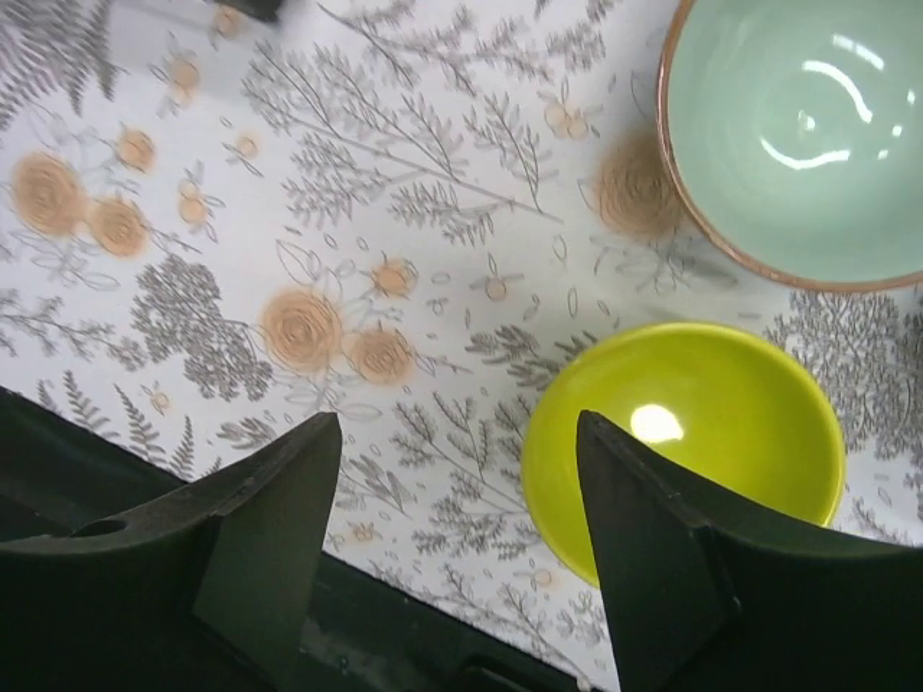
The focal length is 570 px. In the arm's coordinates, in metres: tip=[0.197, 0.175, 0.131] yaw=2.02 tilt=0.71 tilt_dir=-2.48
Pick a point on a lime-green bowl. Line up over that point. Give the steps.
Lime-green bowl: at (710, 395)
Spot straight below the gripper: (505, 350)
Offset right in the image ≈ 0.088 m
Offset up in the image ≈ -0.015 m
Image right, in the arm's axes = (cos(yaw), sin(yaw)) = (cos(2.02), sin(2.02)) = (-0.434, 0.901)
Image up, in the arm's axes = (-sin(yaw), cos(yaw)) = (-0.901, -0.434)
Move = offset right · image right + offset up · image up = 0.088 · (-0.434, 0.901) + (-0.015) · (-0.901, -0.434) = (-0.025, 0.086) m
Target = tip + move = (0.197, 0.175) + (-0.025, 0.086) = (0.172, 0.261) m
Length of the move = √((-0.025)² + 0.086²) = 0.090 m
Already lined up (within 0.02 m)? 0.090 ≥ 0.02, so no
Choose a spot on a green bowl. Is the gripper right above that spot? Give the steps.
Green bowl: at (789, 114)
Spot straight below the gripper: (505, 350)
Offset right in the image ≈ 0.106 m
Offset up in the image ≈ 0.095 m
Image right, in the arm's axes = (cos(yaw), sin(yaw)) = (cos(2.02), sin(2.02)) = (-0.434, 0.901)
Image up, in the arm's axes = (-sin(yaw), cos(yaw)) = (-0.901, -0.434)
Move = offset right · image right + offset up · image up = 0.106 · (-0.434, 0.901) + 0.095 · (-0.901, -0.434) = (-0.132, 0.054) m
Target = tip + move = (0.197, 0.175) + (-0.132, 0.054) = (0.065, 0.229) m
Length of the move = √((-0.132)² + 0.054²) = 0.143 m
Lined up (within 0.02 m)? 0.143 ≥ 0.02, so no
